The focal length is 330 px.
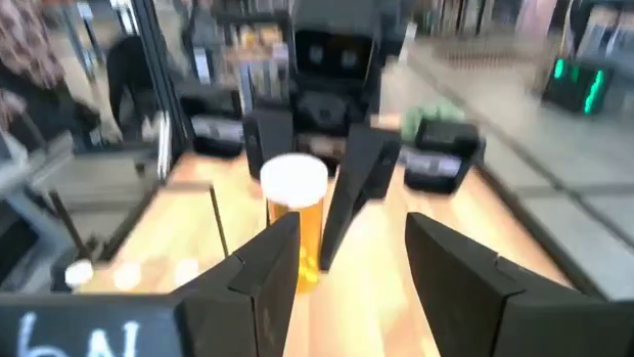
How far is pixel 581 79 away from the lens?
3.093 m

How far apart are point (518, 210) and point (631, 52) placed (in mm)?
3840

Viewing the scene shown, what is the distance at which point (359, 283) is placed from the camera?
0.496 meters

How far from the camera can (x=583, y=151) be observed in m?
2.553

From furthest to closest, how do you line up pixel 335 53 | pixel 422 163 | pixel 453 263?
1. pixel 422 163
2. pixel 335 53
3. pixel 453 263

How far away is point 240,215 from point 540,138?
9.742ft

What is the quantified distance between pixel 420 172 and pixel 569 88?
3.936 meters

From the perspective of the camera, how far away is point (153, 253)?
1.848 feet

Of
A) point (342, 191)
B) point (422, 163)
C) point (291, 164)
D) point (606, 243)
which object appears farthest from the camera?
point (606, 243)

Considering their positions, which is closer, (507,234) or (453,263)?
(453,263)

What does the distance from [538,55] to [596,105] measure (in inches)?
61.83

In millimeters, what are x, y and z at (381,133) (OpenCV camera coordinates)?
(37, -26, 187)

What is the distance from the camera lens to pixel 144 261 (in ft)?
1.795

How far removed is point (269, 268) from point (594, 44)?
462.1 centimetres

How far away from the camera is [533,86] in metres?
3.803

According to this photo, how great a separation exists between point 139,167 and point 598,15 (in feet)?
14.602

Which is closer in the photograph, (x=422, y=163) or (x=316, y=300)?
(x=422, y=163)

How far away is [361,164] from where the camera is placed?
0.178 meters

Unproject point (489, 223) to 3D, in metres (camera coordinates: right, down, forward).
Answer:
(0.320, 0.083, 0.608)

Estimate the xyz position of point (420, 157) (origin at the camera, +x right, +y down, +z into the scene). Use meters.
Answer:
(0.069, -0.014, 0.218)

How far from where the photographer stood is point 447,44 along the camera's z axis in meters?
4.884

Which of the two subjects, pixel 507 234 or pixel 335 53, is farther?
pixel 507 234

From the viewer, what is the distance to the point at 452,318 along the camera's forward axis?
0.077 meters
